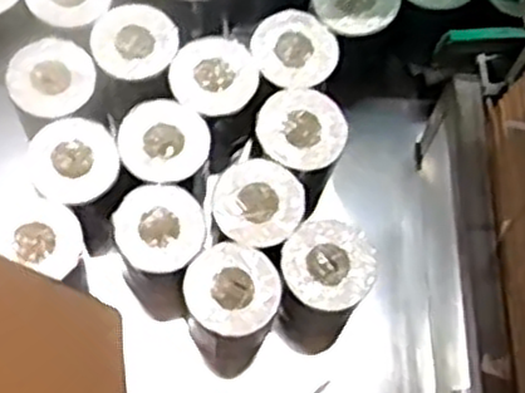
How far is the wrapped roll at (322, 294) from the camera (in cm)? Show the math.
Edge pixels: (322, 219), (322, 352)
Real size ≈ 14.0 cm
Size in the image = 352 - 219 = 133 px
Focal length ≈ 820 px
Depth = focal length * real size / size in the image = 820 * 14.0 / 133 = 86.3 cm
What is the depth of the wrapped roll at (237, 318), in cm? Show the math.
Edge pixels: (231, 242), (231, 378)
Real size ≈ 14.2 cm
Size in the image = 378 - 242 = 136 px
Depth = focal length * real size / size in the image = 820 * 14.2 / 136 = 85.6 cm
